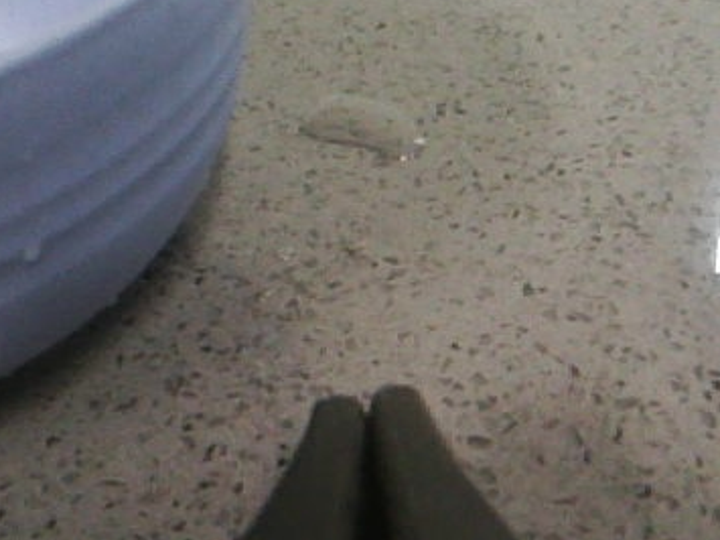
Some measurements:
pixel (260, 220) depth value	0.204 m.
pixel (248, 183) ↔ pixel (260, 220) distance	0.014 m.
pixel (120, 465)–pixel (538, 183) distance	0.100 m.
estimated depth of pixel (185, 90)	0.141 m.
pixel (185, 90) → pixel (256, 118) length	0.093 m.
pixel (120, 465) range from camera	0.160 m.
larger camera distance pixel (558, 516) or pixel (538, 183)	Pixel (538, 183).
